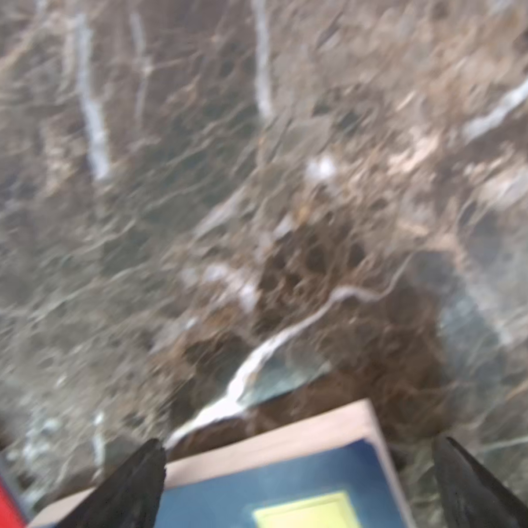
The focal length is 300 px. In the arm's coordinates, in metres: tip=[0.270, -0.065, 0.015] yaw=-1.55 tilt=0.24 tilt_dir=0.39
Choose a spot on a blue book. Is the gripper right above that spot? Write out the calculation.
Blue book: pixel (280, 484)
Spot straight below the gripper: (294, 433)
Gap right in the picture ~ -0.004 m
Gap up in the picture ~ -0.013 m
Picture right, in the arm's axes = (cos(yaw), sin(yaw)) = (cos(-1.55), sin(-1.55)) = (0.021, -1.000)
Picture up, in the arm's axes = (-sin(yaw), cos(yaw)) = (1.000, 0.021)
Move = gap right * picture right + gap up * picture up = -0.004 * (0.021, -1.000) + (-0.013) * (1.000, 0.021) = (-0.013, 0.004) m
New position = tip + move = (0.270, -0.065) + (-0.013, 0.004) = (0.257, -0.061) m
Length of the move = sqrt((-0.013)**2 + 0.004**2) = 0.014 m
Lined up (within 0.02 m)? 0.014 < 0.02, so yes
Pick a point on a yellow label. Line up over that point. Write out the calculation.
Yellow label: pixel (303, 511)
Spot straight below the gripper: (294, 433)
Gap right in the picture ~ 0.003 m
Gap up in the picture ~ -0.022 m
Picture right, in the arm's axes = (cos(yaw), sin(yaw)) = (cos(-1.55), sin(-1.55)) = (0.021, -1.000)
Picture up, in the arm's axes = (-sin(yaw), cos(yaw)) = (1.000, 0.021)
Move = gap right * picture right + gap up * picture up = 0.003 * (0.021, -1.000) + (-0.022) * (1.000, 0.021) = (-0.022, -0.003) m
New position = tip + move = (0.270, -0.065) + (-0.022, -0.003) = (0.248, -0.068) m
Length of the move = sqrt((-0.022)**2 + (-0.003)**2) = 0.022 m
Already lined up (within 0.02 m)? 0.022 >= 0.02, so no
